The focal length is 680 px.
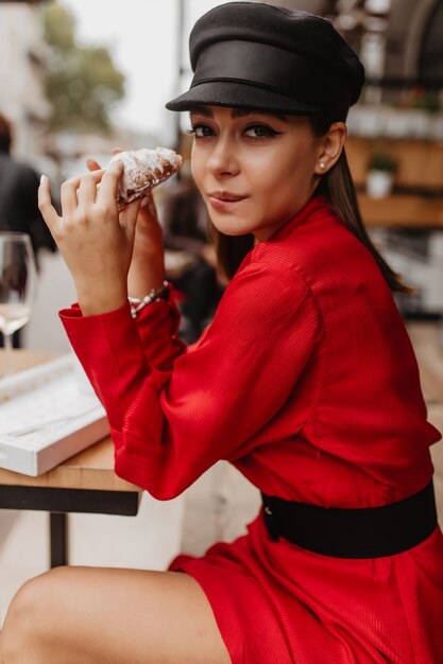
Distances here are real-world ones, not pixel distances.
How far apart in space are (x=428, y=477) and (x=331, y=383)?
0.30 m

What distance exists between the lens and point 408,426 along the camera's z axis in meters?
1.10

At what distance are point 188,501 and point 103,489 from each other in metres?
1.30

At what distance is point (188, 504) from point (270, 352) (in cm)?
154

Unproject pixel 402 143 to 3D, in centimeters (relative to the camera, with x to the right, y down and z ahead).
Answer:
(182, -190, 685)

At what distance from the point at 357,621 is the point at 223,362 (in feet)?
1.46

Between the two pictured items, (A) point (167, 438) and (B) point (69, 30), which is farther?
(B) point (69, 30)

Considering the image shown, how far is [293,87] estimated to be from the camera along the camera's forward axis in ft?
3.40

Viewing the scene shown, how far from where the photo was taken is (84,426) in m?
1.23

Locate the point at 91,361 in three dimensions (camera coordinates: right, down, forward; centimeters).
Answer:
(-20, 5, 107)

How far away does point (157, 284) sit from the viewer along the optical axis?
1454 millimetres

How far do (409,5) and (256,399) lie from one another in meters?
11.4

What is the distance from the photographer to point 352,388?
1045 millimetres

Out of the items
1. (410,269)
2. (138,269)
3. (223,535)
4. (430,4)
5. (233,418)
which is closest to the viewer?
(233,418)

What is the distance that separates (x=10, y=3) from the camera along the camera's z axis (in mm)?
5145

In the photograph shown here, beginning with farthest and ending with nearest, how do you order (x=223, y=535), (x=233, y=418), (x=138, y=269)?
(x=223, y=535), (x=138, y=269), (x=233, y=418)

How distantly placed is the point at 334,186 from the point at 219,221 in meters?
0.23

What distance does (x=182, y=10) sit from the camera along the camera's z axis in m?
6.31

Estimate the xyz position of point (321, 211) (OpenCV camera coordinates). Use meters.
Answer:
(0.17, -0.21, 1.17)

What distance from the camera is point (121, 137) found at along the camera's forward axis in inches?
2206

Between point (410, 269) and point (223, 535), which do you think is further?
point (410, 269)

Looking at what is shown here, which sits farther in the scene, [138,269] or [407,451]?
[138,269]

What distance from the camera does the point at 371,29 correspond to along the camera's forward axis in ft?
33.2
